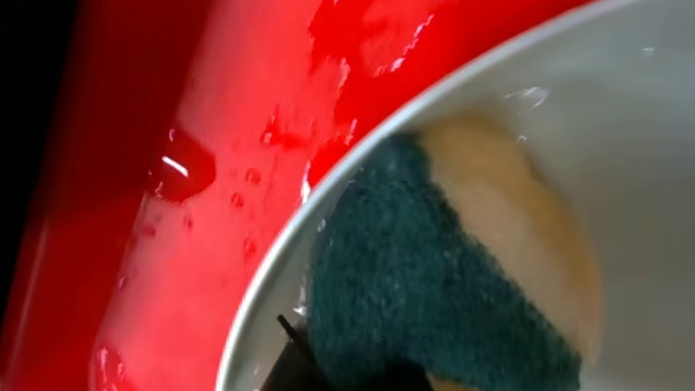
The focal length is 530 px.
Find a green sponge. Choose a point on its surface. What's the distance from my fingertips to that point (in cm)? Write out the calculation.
Where the fingertips would meet: at (344, 348), depth ≈ 9.5 cm
Green sponge: at (451, 231), depth ≈ 8.5 cm
Forward = object depth - fingertip depth = 8.5 - 9.5 = -1.0 cm
Right of the fingertips ≈ 1.7 cm
Down from the fingertips ≈ -2.3 cm
Straight-line distance = √(forward² + right² + down²) = √((-1.0)² + 1.7² + (-2.3)²) = 3.0 cm
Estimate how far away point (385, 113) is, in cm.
9.2
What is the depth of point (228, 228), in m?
0.105
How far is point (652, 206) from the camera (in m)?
0.091
